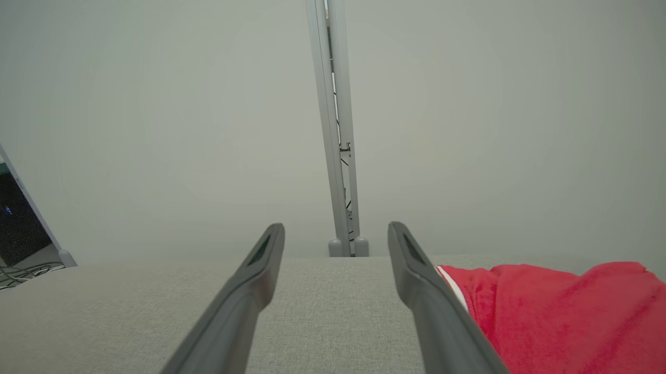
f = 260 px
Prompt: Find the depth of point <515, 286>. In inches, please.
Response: Somewhere near 9.9in.

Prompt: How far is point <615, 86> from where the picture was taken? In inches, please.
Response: The camera is 19.0in from point <615, 86>.

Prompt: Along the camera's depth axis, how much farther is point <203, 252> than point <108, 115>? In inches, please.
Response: It's 5.8in deeper.

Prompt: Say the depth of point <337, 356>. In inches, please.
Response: About 9.9in from the camera.

